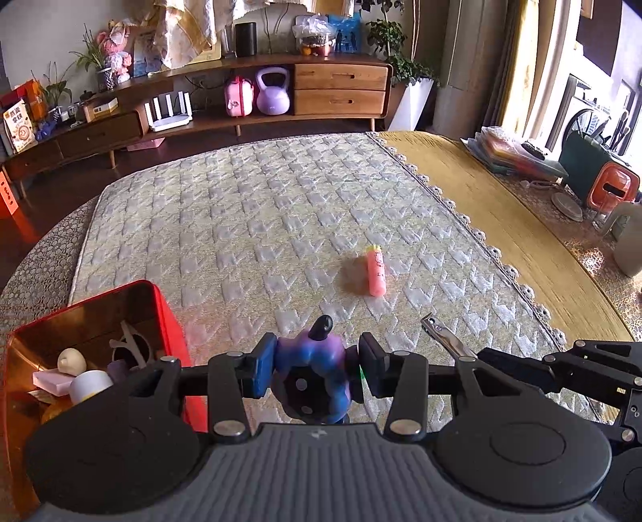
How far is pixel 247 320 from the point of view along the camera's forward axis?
0.272 meters

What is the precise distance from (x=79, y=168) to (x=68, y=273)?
1.812m

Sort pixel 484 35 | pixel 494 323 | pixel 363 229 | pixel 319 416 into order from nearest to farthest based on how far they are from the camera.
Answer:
pixel 319 416, pixel 494 323, pixel 363 229, pixel 484 35

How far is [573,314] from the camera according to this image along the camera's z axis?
0.916 ft

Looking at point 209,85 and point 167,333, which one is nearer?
point 167,333

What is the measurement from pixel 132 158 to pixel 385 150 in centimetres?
163.6

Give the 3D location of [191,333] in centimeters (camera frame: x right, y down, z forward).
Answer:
(-11.7, 6.1, 25.9)

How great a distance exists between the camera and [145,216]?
1.210 ft

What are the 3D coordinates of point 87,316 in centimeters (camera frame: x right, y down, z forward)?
(-20.8, 4.4, 21.0)

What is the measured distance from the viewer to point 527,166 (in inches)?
19.07

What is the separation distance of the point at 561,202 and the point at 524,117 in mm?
1304

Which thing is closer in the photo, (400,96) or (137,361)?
(137,361)

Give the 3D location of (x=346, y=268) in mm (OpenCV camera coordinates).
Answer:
(30, 0, 320)

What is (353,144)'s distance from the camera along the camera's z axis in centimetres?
52.3

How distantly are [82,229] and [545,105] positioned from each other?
209.5cm

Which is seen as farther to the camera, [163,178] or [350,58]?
[350,58]

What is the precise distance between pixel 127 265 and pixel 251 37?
5.248ft

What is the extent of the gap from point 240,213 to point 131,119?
1435 millimetres

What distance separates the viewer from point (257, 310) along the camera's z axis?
28.0 centimetres

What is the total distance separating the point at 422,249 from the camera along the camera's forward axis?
343mm

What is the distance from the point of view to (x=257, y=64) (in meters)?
1.250

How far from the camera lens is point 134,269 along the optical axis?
30.7 centimetres

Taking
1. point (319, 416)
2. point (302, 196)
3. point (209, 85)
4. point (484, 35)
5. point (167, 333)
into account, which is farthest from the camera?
point (209, 85)
